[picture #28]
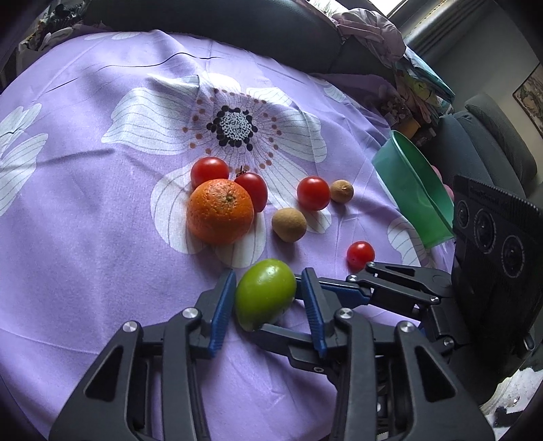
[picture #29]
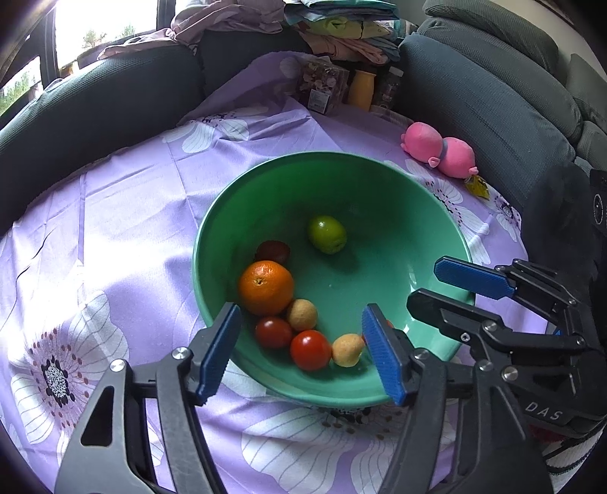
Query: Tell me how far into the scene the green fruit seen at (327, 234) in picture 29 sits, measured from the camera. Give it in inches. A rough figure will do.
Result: 9 inches.
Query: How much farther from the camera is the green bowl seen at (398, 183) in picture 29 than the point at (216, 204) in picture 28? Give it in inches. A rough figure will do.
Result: 4 inches.
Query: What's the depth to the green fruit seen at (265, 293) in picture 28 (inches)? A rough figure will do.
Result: 4 inches.
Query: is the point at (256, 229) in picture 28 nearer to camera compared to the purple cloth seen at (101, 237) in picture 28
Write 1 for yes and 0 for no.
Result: 0
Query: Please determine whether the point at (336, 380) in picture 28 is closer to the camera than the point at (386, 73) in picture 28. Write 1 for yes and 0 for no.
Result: 1
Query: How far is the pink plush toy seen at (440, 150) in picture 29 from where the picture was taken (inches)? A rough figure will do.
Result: 15 inches.
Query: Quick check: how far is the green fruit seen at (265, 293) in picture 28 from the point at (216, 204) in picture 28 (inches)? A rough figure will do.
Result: 2 inches.
